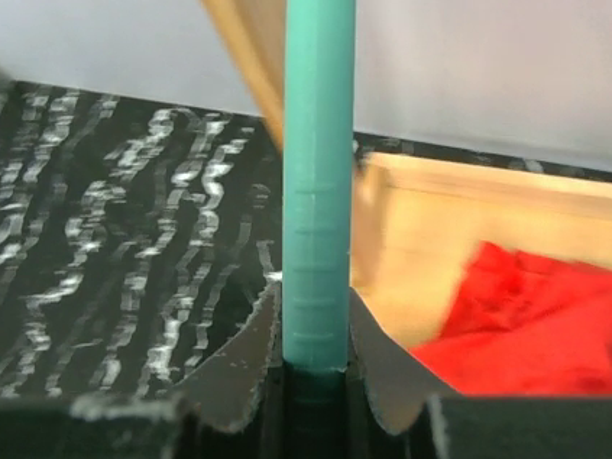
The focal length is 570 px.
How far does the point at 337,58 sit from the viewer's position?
84 millimetres

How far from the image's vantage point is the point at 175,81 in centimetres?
70.0

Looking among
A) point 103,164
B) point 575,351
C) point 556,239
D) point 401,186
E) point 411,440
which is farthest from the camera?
point 103,164

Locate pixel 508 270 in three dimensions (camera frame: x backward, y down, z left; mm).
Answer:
(-533, 38, -193)

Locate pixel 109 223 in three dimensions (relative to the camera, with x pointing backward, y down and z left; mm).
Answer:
(-702, -7, 241)

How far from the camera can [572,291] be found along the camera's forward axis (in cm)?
48.6

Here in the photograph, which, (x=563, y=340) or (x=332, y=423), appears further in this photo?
(x=563, y=340)

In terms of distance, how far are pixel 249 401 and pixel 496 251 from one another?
0.51 metres

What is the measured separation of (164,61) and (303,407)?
2.080 feet

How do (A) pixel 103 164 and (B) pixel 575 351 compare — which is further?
(A) pixel 103 164

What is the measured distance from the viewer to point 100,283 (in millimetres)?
672

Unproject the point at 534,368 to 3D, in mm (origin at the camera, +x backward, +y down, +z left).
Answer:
(-462, 115, -189)

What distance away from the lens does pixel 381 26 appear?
490mm

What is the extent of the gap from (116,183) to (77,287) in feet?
0.46

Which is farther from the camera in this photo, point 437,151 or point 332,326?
point 437,151

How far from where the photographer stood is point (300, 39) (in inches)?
3.34

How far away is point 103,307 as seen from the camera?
0.66 m

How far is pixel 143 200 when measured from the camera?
0.70 meters

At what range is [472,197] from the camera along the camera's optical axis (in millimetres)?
592

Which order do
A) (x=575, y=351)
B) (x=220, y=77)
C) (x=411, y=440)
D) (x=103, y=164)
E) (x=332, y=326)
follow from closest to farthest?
(x=411, y=440) < (x=332, y=326) < (x=575, y=351) < (x=220, y=77) < (x=103, y=164)

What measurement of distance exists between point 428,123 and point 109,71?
0.41 m

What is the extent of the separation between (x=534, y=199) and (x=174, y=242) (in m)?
0.40

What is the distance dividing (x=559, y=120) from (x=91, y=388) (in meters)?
0.56
